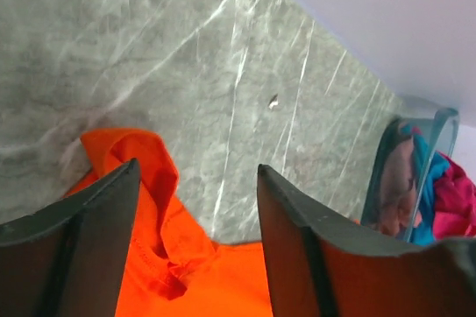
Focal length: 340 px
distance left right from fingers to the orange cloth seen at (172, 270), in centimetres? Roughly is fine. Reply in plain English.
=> It's 2 cm to the left.
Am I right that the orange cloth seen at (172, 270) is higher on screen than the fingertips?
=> No.
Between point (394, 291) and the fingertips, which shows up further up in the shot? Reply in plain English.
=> In the shot, the fingertips appear further up.
